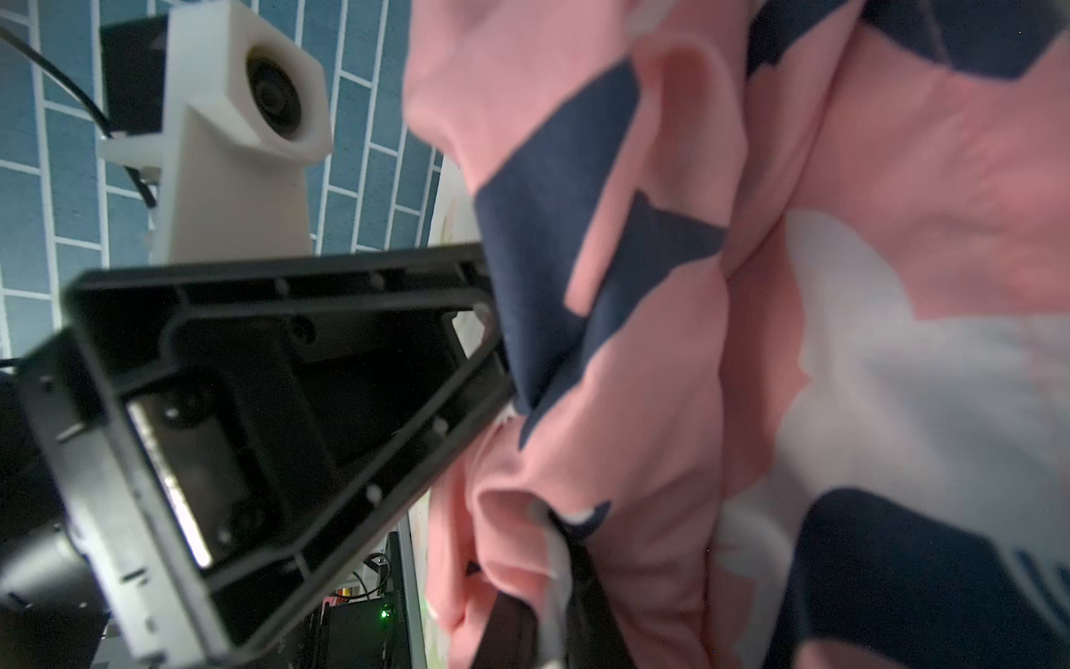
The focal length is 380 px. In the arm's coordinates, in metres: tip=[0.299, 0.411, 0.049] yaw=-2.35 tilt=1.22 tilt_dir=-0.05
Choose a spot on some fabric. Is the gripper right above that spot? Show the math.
Fabric: at (819, 377)
Where the gripper would land: (538, 555)
Gap right in the image ≈ 0.059 m
Gap up in the image ≈ 0.034 m
Image right, in the arm's axes = (cos(yaw), sin(yaw)) = (cos(-2.35), sin(-2.35)) = (-0.703, -0.711)
Image up, in the arm's axes = (-sin(yaw), cos(yaw)) = (0.711, -0.703)
Move = gap right × image right + gap up × image up = 0.059 × (-0.703, -0.711) + 0.034 × (0.711, -0.703) = (-0.017, -0.066) m
Goal = tip + move = (0.299, 0.411) + (-0.017, -0.066) = (0.282, 0.345) m
Distance to move = √((-0.017)² + (-0.066)²) = 0.068 m
Lined up (within 0.02 m)? 0.068 ≥ 0.02, so no
